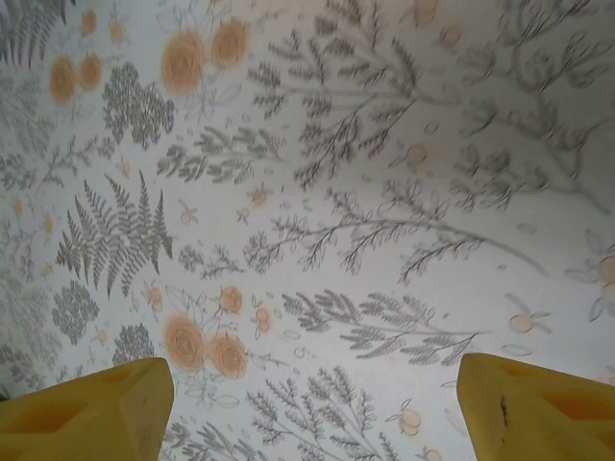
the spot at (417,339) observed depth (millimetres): 186
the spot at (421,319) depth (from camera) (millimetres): 185
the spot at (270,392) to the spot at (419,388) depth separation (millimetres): 45
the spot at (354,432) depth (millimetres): 206
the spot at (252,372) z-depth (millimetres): 239
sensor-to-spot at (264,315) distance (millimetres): 231
